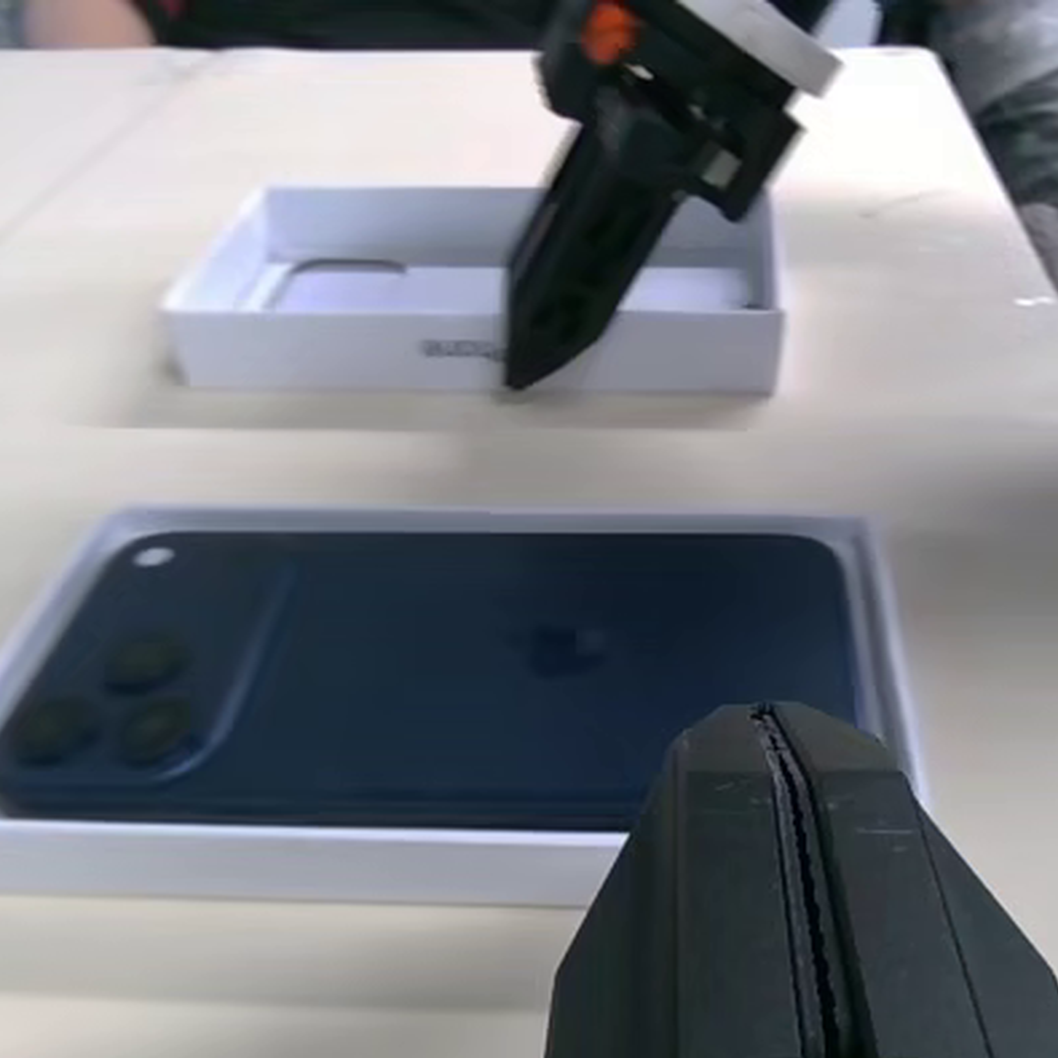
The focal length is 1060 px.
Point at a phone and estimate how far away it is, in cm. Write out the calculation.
Location: (587, 628)
Endpoints: (33, 678), (858, 682)
Size in pixels = sqrt((858 - 33)^2 + (682 - 678)^2) = 825 px
True size: about 15.5 cm
Distance = focal length * true size / size in pixels = 1060 * 15.5 / 825 = 19.9 cm
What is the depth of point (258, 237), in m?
0.349
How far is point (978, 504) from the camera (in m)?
0.265
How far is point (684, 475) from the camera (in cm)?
27.3
